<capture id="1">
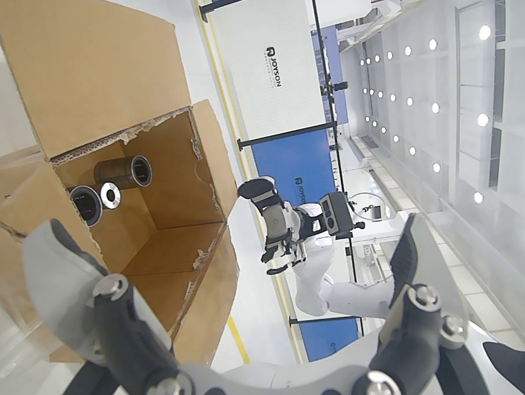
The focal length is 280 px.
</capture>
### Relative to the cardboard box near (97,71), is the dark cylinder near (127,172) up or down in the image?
Down.

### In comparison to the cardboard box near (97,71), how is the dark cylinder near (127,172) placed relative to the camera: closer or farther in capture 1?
Farther.

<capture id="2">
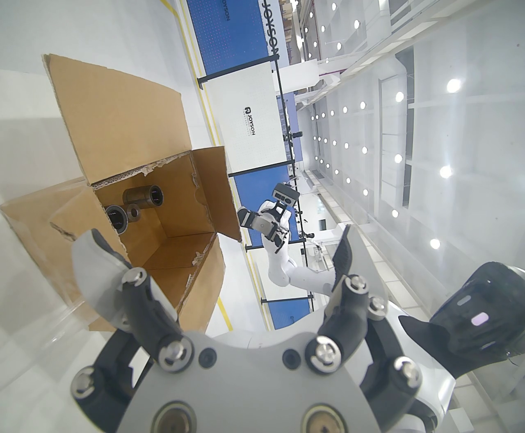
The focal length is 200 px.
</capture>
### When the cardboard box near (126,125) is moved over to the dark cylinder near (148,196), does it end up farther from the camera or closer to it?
Farther.

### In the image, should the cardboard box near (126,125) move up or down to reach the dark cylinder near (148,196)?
Down.

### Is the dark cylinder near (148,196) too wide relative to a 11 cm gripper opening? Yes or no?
No.

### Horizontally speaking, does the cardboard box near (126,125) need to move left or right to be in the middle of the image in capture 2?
Right.

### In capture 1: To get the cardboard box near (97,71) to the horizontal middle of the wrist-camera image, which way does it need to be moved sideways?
Right.

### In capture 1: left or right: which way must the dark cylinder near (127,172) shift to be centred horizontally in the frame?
Right.

